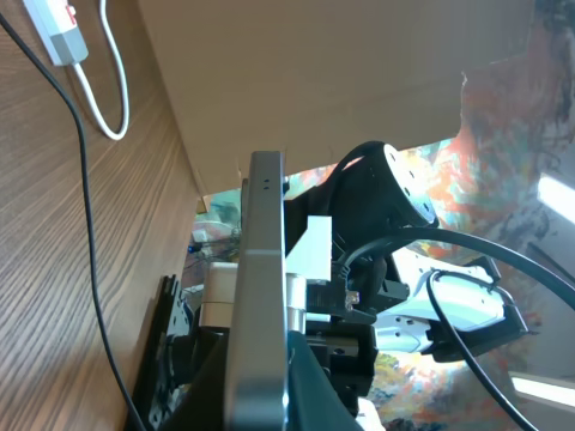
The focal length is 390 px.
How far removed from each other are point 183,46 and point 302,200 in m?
0.660

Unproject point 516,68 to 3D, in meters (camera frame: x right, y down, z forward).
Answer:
(1.415, -0.910, 2.494)

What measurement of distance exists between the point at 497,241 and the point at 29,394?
3346mm

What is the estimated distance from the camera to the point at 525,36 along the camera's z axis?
862 millimetres

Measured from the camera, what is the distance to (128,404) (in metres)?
0.404

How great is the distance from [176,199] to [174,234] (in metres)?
0.088

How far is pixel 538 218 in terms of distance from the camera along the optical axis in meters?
3.018

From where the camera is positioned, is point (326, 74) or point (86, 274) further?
point (326, 74)

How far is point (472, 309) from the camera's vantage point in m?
0.400

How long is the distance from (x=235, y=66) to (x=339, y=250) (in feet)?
2.239

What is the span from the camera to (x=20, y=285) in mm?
289

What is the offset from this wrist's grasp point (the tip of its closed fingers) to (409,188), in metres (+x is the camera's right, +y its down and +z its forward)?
(0.079, -0.050, 0.140)

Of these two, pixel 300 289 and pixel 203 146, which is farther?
pixel 203 146

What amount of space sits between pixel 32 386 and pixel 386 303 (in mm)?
279

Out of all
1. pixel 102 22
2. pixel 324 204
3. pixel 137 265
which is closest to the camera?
pixel 324 204

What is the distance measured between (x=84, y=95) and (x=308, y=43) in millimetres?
511

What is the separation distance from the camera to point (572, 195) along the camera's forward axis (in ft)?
8.154

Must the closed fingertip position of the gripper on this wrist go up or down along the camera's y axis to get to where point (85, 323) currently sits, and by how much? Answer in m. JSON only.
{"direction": "down", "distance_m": 0.073}

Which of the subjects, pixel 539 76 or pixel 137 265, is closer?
pixel 137 265

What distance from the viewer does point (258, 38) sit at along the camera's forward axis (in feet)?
2.615

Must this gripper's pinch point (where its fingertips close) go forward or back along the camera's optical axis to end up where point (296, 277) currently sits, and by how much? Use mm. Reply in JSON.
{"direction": "forward", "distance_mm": 60}

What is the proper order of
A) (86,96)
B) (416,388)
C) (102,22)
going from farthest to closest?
(416,388)
(102,22)
(86,96)

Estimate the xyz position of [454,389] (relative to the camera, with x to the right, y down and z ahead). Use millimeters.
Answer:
(1476, 1549, 3532)

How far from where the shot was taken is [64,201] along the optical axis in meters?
0.369

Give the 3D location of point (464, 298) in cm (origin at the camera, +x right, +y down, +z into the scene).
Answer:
(17.1, 8.1, 39.0)

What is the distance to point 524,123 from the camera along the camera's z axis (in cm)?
266.2

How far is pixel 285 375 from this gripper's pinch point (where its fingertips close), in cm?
3.4
